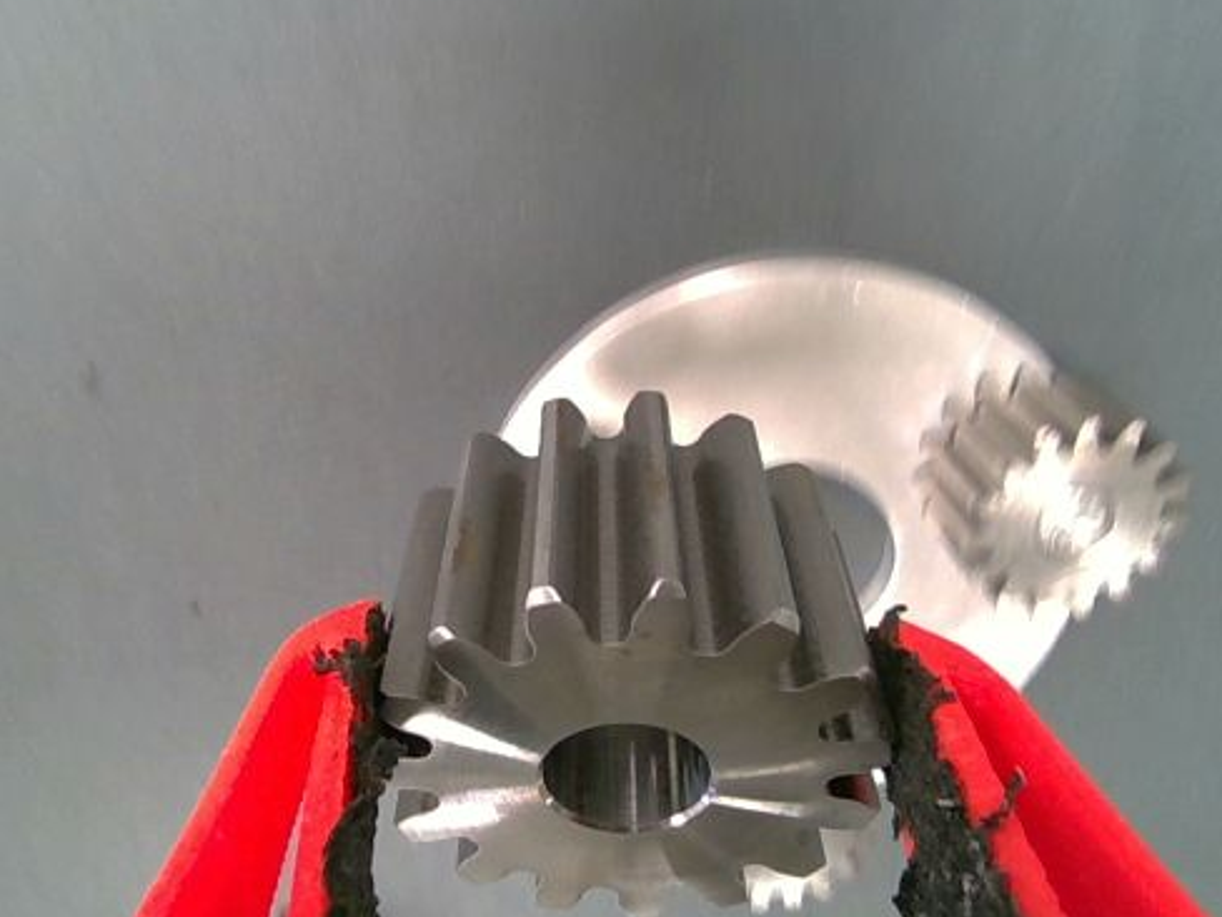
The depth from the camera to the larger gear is three inches.
